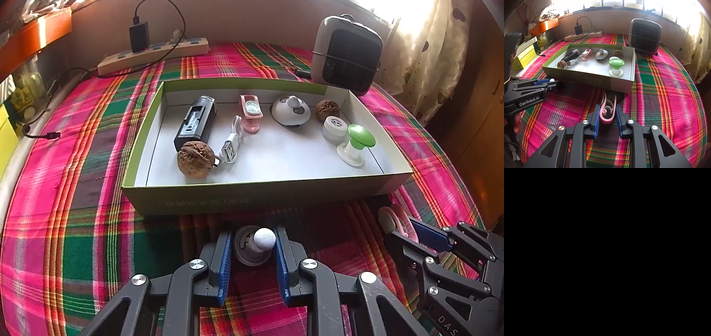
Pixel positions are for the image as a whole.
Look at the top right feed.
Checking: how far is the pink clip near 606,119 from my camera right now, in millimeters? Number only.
107
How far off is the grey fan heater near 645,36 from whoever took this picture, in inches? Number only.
8.2
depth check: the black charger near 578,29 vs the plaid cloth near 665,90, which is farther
black charger
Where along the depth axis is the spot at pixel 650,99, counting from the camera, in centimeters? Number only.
13.8
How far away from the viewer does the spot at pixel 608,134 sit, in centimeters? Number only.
10.3
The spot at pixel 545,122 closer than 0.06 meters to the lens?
no
